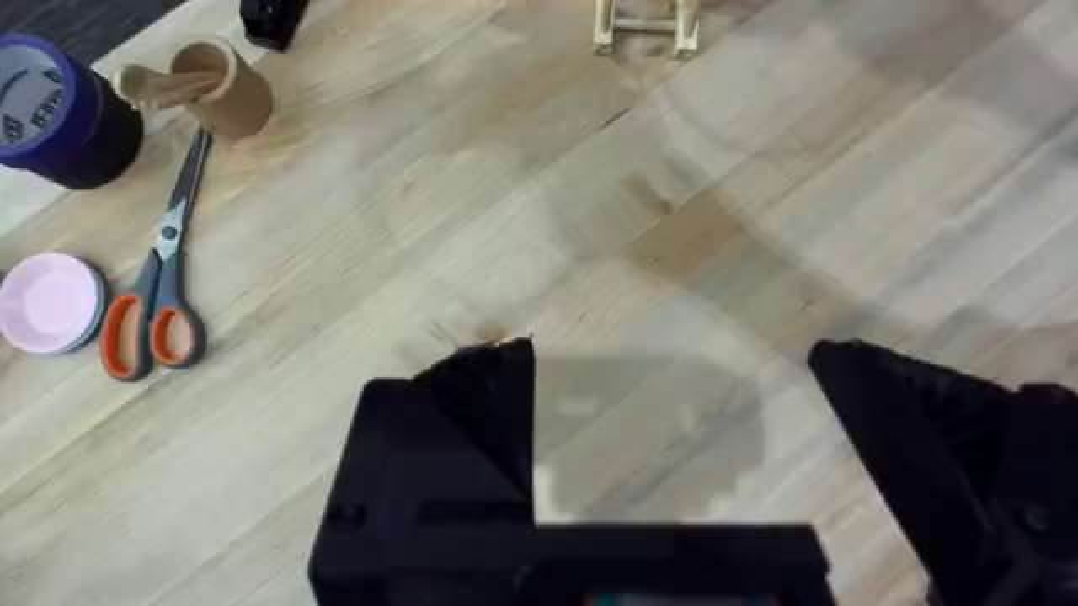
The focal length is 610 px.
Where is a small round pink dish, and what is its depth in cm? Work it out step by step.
Position in the image: (48, 302)
Endpoints: (53, 253), (53, 352)
Apparent size = 352 - 253 = 99 px
True size ≈ 7.9 cm
Distance = focal length * true size / apparent size = 610 * 7.9 / 99 = 48.7 cm
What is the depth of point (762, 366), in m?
0.46
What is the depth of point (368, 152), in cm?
50.6
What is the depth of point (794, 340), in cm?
46.4
